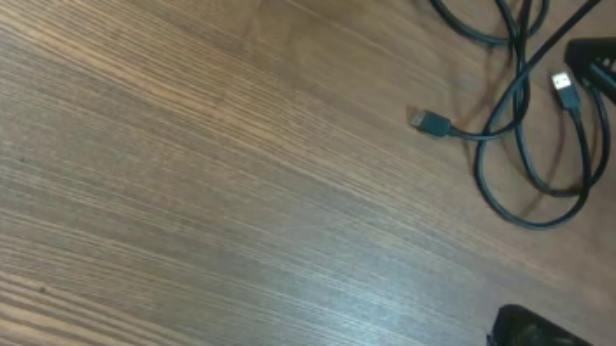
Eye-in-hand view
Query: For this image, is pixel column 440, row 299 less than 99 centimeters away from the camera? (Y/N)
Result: Y
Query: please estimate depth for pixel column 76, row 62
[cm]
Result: About 30.5 centimeters
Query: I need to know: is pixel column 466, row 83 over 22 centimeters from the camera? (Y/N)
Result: Y
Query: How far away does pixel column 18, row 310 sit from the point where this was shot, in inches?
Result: About 11.5 inches
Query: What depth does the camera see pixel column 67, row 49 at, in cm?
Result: About 30.2 centimeters
